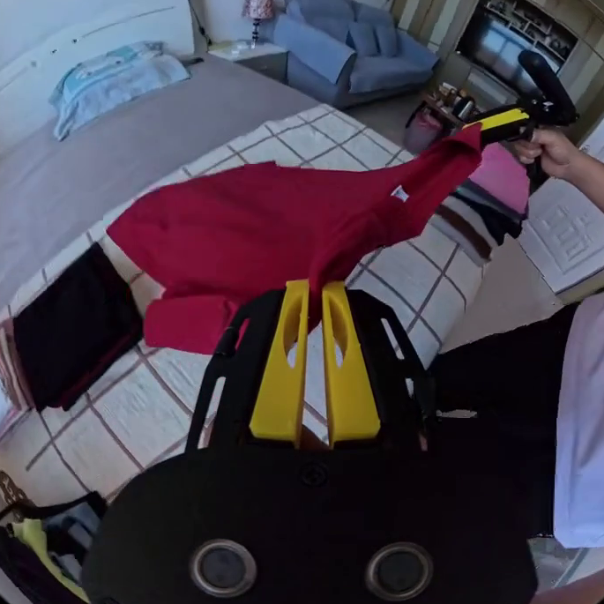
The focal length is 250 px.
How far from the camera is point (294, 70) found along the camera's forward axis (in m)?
1.893

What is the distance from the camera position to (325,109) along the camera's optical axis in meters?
1.118

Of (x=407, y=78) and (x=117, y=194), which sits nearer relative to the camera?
(x=117, y=194)

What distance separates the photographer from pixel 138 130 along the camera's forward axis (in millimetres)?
906

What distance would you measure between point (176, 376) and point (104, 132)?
137.1cm

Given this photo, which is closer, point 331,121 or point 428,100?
point 331,121

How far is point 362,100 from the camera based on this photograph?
7.349 feet

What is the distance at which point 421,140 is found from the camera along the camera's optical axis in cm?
223.8

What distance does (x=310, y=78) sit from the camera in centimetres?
189.6

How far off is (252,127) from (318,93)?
1.699 meters

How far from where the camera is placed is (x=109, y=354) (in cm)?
50.4

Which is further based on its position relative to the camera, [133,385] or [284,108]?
[284,108]

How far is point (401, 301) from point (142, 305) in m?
0.773

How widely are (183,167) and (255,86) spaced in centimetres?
90.6

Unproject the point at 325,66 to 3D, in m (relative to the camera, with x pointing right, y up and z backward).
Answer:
(0.228, 2.238, -1.690)

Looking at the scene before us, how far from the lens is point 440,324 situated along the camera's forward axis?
2.481 feet

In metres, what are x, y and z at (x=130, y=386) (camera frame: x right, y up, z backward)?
(-0.438, -0.224, -0.531)

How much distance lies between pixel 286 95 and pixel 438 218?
115.7 centimetres

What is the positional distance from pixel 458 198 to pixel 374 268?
1.463 feet

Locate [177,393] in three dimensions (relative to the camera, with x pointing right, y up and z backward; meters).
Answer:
(-0.302, -0.228, -0.542)

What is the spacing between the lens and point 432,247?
0.855 meters

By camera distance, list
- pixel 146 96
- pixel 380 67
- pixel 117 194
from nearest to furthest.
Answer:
pixel 117 194, pixel 146 96, pixel 380 67

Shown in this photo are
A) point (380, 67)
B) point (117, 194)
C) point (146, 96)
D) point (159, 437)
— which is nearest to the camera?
point (159, 437)
